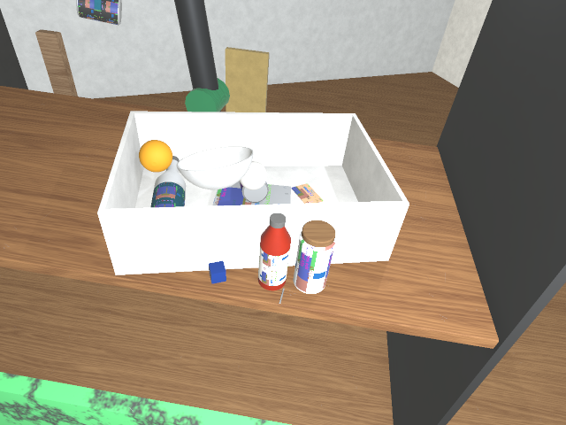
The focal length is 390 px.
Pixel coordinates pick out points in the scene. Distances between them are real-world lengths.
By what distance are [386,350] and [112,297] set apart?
115.7 centimetres

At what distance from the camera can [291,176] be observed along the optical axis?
1136 millimetres

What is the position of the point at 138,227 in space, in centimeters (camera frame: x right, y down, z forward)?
(-27.3, 2.9, 74.6)

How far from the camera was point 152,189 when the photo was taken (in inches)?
40.88

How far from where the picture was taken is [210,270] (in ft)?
2.655

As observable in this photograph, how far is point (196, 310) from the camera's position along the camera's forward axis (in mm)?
1656

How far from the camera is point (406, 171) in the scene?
121.3 centimetres

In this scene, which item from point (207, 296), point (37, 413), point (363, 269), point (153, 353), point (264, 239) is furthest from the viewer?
point (153, 353)

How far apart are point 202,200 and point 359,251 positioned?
0.422 metres

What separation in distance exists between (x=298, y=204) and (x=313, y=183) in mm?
356

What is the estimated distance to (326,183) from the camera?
1123mm

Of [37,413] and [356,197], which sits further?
[356,197]

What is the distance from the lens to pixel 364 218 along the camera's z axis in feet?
2.669

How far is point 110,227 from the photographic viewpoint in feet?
2.414

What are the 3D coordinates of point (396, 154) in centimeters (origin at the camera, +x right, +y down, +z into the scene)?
(37.0, -18.9, 128.5)

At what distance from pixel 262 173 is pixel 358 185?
0.303 metres

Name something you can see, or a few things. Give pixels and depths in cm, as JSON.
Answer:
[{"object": "jar", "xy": [314, 256], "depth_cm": 74.3}, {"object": "card", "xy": [307, 194], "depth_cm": 107.7}, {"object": "ball", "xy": [255, 176], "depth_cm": 88.9}, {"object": "bowl", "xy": [216, 161], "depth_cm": 92.7}]

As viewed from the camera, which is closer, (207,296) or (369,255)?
(207,296)
